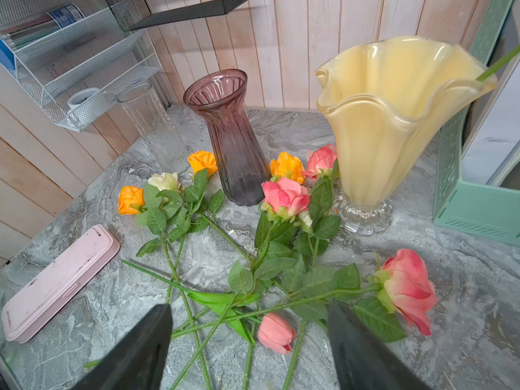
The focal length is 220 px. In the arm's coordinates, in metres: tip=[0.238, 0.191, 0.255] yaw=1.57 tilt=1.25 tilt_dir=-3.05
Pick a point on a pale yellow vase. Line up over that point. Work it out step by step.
Pale yellow vase: pixel (397, 85)
Going straight down, the gripper lands at: (304, 382)
Offset right in the image ≈ 0.163 m
Offset up in the image ≈ 0.233 m
Image right, in the arm's axes = (cos(yaw), sin(yaw)) = (cos(1.57), sin(1.57)) = (0.001, 1.000)
Image up, in the arm's axes = (-sin(yaw), cos(yaw)) = (-1.000, 0.001)
Move = offset right × image right + offset up × image up = 0.163 × (0.001, 1.000) + 0.233 × (-1.000, 0.001) = (-0.233, 0.163) m
Target = tip + move = (0.238, 0.191) + (-0.233, 0.163) = (0.005, 0.354) m
Length of the move = √((-0.233)² + 0.163²) = 0.284 m
Lined up to begin with (within 0.02 m)? 0.284 ≥ 0.02, so no
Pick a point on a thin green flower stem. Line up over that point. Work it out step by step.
Thin green flower stem: pixel (216, 324)
Going straight down, the gripper lands at: (304, 382)
Offset right in the image ≈ -0.106 m
Offset up in the image ≈ 0.056 m
Image right, in the arm's axes = (cos(yaw), sin(yaw)) = (cos(1.57), sin(1.57)) = (0.001, 1.000)
Image up, in the arm's axes = (-sin(yaw), cos(yaw)) = (-1.000, 0.001)
Move = offset right × image right + offset up × image up = -0.106 × (0.001, 1.000) + 0.056 × (-1.000, 0.001) = (-0.056, -0.106) m
Target = tip + move = (0.238, 0.191) + (-0.056, -0.106) = (0.182, 0.085) m
Length of the move = √((-0.056)² + (-0.106)²) = 0.120 m
Lined up to begin with (within 0.02 m)? 0.120 ≥ 0.02, so no
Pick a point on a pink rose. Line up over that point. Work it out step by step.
Pink rose: pixel (406, 293)
Going straight down, the gripper lands at: (304, 382)
Offset right in the image ≈ 0.131 m
Offset up in the image ≈ 0.067 m
Image right, in the arm's axes = (cos(yaw), sin(yaw)) = (cos(1.57), sin(1.57)) = (0.001, 1.000)
Image up, in the arm's axes = (-sin(yaw), cos(yaw)) = (-1.000, 0.001)
Move = offset right × image right + offset up × image up = 0.131 × (0.001, 1.000) + 0.067 × (-1.000, 0.001) = (-0.067, 0.131) m
Target = tip + move = (0.238, 0.191) + (-0.067, 0.131) = (0.171, 0.322) m
Length of the move = √((-0.067)² + 0.131²) = 0.147 m
Lined up to begin with (within 0.02 m)? 0.147 ≥ 0.02, so no
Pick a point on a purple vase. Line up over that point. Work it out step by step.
Purple vase: pixel (229, 125)
Going straight down, the gripper lands at: (304, 382)
Offset right in the image ≈ -0.053 m
Offset up in the image ≈ 0.267 m
Image right, in the arm's axes = (cos(yaw), sin(yaw)) = (cos(1.57), sin(1.57)) = (0.001, 1.000)
Image up, in the arm's axes = (-sin(yaw), cos(yaw)) = (-1.000, 0.001)
Move = offset right × image right + offset up × image up = -0.053 × (0.001, 1.000) + 0.267 × (-1.000, 0.001) = (-0.267, -0.053) m
Target = tip + move = (0.238, 0.191) + (-0.267, -0.053) = (-0.029, 0.138) m
Length of the move = √((-0.267)² + (-0.053)²) = 0.272 m
Lined up to begin with (within 0.02 m)? 0.272 ≥ 0.02, so no
